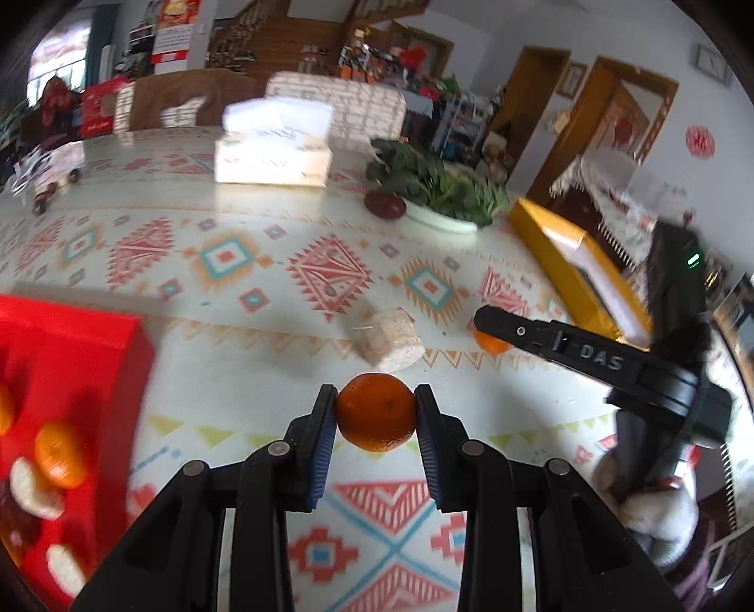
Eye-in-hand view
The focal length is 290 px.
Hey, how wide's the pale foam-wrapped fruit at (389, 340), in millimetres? Looks like 40 mm.
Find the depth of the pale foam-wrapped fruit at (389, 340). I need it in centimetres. That's 17.3 cm.
